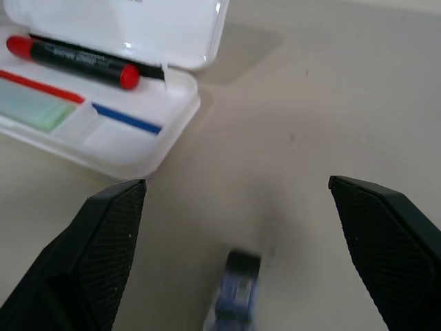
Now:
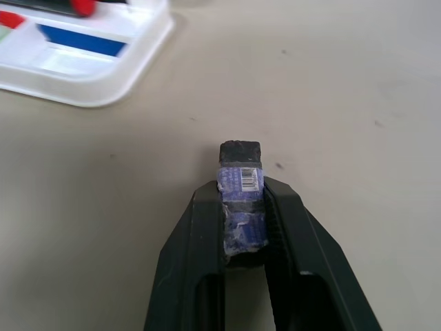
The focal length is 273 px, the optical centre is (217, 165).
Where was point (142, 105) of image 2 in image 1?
[181, 184]
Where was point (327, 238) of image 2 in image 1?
on the gripper
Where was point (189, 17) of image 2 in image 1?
[225, 100]
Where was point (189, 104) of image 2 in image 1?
[220, 188]
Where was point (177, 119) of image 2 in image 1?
[209, 201]
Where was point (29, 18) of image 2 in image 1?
[97, 97]
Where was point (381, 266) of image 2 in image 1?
out of view
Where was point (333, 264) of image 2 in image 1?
on the gripper
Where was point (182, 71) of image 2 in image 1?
[215, 154]
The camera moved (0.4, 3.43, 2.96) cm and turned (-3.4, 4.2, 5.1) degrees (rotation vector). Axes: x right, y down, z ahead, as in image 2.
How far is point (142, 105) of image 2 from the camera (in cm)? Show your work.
Same point in image 1: (181, 184)
Lens distortion: small
Corrected for the turn = (181, 184) rotated by (3.4, -4.2, -5.1) degrees = (162, 172)
Parallax in y = 172 - 105 = 67 px
Pixels from centre = 172 - 165 = 7 px
Depth = (focal length * move down - pixels from centre * move ahead) / parallax = (273 * 3.43 - 7 * 2.96) / 67 = (936.39 - 20.72) / 67 = 915.67 / 67 = 13.7 cm
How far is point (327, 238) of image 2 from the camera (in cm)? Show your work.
Same point in image 1: it moves with the camera, so can't triangulate
Depth ≈ 6.5 cm
